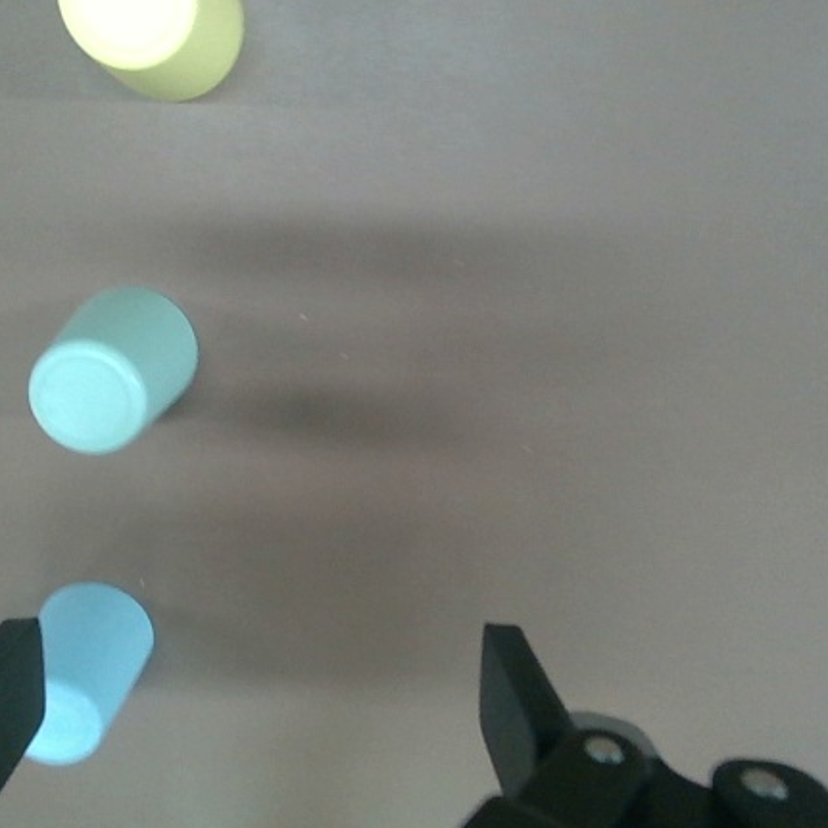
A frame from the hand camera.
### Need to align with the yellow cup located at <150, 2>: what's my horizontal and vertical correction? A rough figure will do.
Left: 56 mm; up: 191 mm

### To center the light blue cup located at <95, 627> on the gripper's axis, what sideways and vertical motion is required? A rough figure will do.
Left: 122 mm; down: 127 mm

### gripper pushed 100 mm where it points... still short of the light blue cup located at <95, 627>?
Yes

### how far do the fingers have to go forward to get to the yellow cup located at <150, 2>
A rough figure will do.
Around 157 mm

